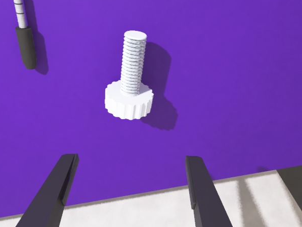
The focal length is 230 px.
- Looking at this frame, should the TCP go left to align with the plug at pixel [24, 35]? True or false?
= True.
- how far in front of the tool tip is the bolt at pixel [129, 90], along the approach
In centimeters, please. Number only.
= 9.4
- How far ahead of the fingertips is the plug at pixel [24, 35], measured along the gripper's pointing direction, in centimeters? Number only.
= 10.9
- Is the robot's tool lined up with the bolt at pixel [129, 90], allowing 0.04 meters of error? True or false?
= True.
